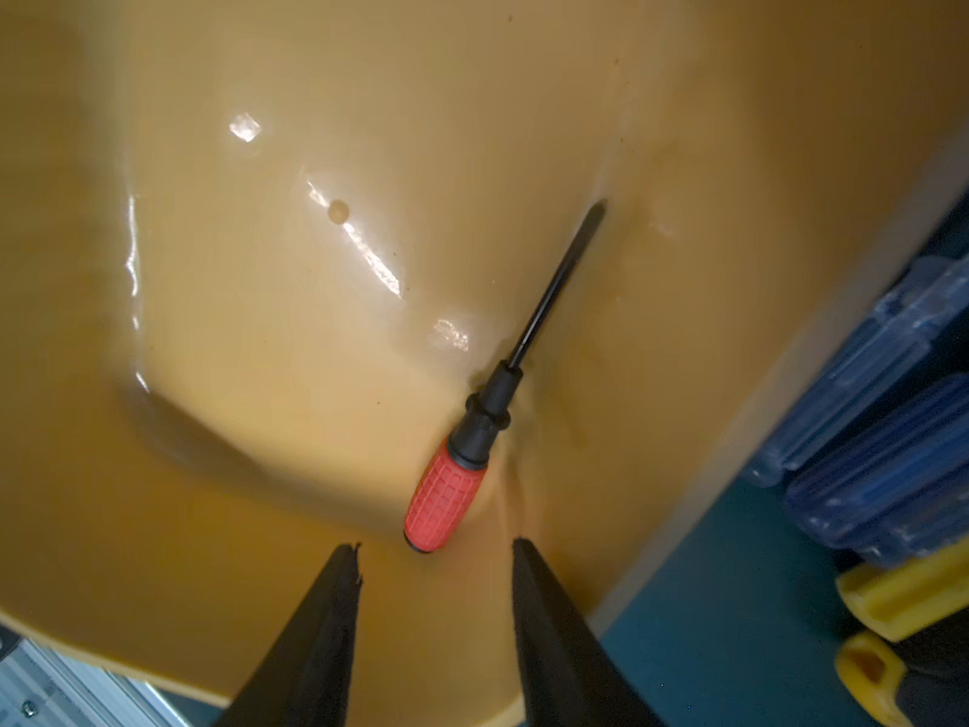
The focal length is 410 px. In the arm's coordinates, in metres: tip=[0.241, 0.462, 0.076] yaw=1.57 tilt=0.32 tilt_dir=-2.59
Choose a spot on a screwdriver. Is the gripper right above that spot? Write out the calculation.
Screwdriver: at (446, 498)
Where the gripper would land: (448, 489)
Gap right in the picture ≈ -0.001 m
Gap up in the picture ≈ -0.003 m
Picture right, in the arm's axes = (cos(yaw), sin(yaw)) = (cos(1.57), sin(1.57)) = (0.001, 1.000)
Picture up, in the arm's axes = (-sin(yaw), cos(yaw)) = (-1.000, 0.001)
Move = gap right * picture right + gap up * picture up = -0.001 * (0.001, 1.000) + (-0.003) * (-1.000, 0.001) = (0.003, -0.001) m
Target = tip + move = (0.241, 0.462) + (0.003, -0.001) = (0.244, 0.461) m
Length of the move = sqrt(0.003^2 + (-0.001)^2) = 0.003 m
Lined up (within 0.02 m)? 0.003 < 0.02, so yes
